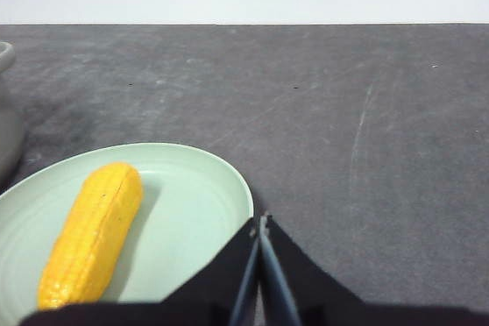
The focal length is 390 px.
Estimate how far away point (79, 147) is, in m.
0.409
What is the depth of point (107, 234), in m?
0.258
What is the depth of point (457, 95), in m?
0.471
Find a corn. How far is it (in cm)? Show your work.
Location: (76, 274)
Endpoints: (63, 228), (119, 251)
Apparent size = √((119 − 63)² + (251 − 228)²) = 61 px
Actual size ≈ 3.9 cm
Distance from the camera = focal length × actual size / apparent size = 390 × 3.9 / 61 = 24.9 cm
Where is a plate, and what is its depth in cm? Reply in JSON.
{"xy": [197, 201], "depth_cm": 32.2}
